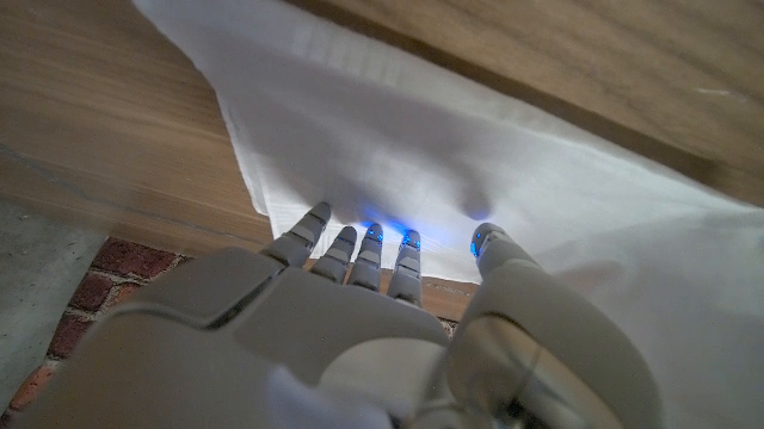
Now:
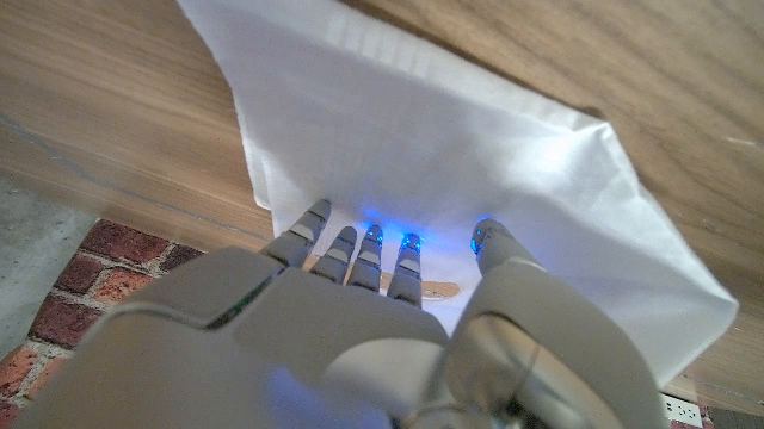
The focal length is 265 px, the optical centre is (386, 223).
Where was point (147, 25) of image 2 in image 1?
[119, 39]
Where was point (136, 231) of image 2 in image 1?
[143, 247]
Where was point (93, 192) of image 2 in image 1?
[98, 212]
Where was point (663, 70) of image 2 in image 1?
[618, 27]
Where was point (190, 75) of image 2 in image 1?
[167, 85]
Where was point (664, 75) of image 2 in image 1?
[620, 32]
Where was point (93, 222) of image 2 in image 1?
[103, 240]
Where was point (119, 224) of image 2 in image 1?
[127, 241]
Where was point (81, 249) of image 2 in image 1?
[92, 268]
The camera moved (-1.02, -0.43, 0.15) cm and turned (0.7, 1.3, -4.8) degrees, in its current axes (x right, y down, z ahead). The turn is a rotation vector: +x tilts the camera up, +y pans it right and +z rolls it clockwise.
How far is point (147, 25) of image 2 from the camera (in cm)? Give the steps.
Match in image 1: (119, 39)
Lens distortion: small, but non-square pixels can throw off triangulation
Estimated depth: about 10.3 cm
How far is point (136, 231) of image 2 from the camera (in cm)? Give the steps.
Match in image 1: (143, 247)
Lens distortion: small
Without the rotation = (143, 247) rotated by (-0.7, -1.3, 4.8) degrees = (130, 230)
Parallax in x = 130 - 136 = -6 px, too small to triangulate
Estimated depth: about 51.0 cm
